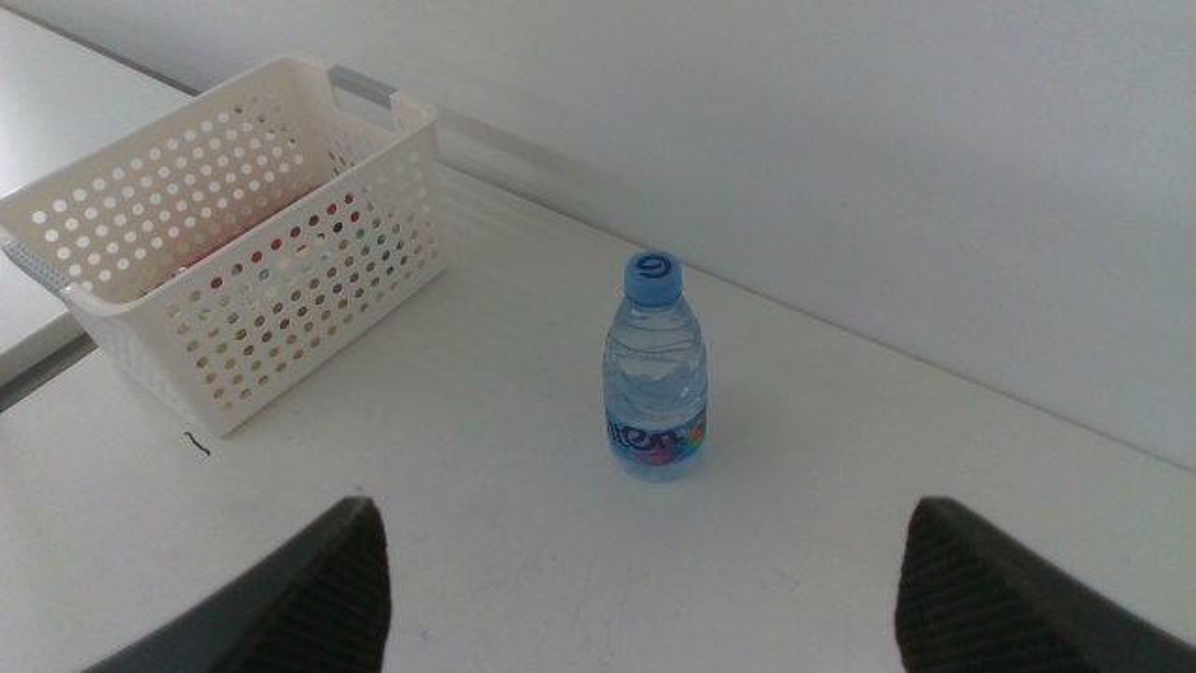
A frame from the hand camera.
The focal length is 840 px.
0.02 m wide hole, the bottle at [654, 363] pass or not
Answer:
nope
